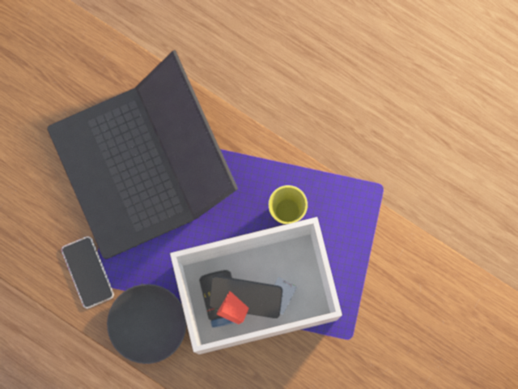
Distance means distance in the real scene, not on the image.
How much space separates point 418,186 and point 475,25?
46.4 cm

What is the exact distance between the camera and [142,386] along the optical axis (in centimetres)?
368.3

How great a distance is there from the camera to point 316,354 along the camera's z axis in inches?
118.27

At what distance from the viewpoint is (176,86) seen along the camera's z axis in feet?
9.63

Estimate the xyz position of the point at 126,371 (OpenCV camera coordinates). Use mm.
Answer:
(-344, 460, 3689)

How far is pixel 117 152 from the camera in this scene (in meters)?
3.05

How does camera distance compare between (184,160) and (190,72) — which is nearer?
(184,160)

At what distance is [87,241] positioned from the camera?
9.944 ft

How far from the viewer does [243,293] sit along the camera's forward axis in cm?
291.7

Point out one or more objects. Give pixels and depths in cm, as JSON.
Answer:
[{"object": "box", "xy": [233, 309], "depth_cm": 291.4}, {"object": "bowl", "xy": [146, 323], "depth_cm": 301.1}]

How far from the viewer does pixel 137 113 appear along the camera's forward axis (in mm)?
3062

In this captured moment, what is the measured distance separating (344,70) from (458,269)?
36.58 inches

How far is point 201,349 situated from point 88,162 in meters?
0.52

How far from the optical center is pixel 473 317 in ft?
9.88

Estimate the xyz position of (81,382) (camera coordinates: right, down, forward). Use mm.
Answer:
(-462, 487, 3686)

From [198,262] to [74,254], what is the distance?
26.5 cm

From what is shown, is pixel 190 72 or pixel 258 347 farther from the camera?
pixel 190 72
